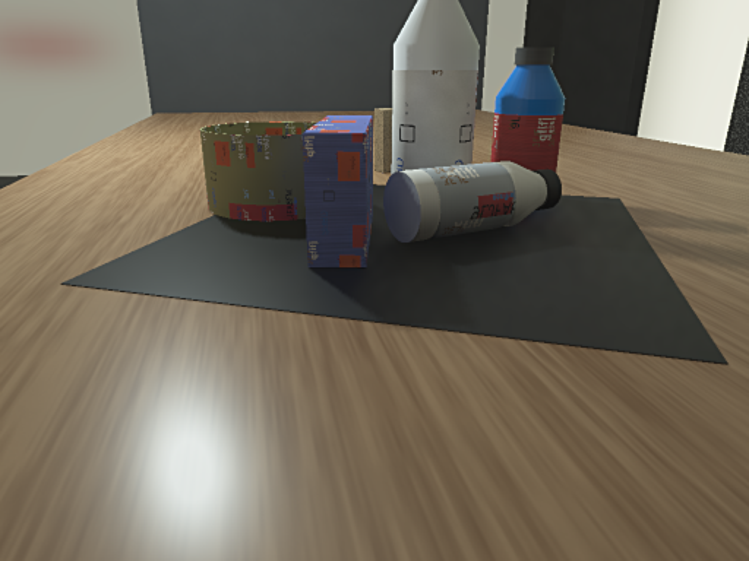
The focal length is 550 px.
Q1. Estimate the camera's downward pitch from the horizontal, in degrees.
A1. 21°

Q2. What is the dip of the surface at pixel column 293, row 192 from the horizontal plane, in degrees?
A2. 90°

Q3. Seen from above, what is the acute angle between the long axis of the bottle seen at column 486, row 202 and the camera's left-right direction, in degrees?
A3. 29°

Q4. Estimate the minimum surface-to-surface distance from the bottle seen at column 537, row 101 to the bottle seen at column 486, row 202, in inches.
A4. 1 inch

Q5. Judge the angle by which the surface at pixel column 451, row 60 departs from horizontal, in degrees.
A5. 90°

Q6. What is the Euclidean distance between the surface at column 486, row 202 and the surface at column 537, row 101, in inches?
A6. 5 inches

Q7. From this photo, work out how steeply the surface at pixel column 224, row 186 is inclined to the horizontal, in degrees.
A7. 90°

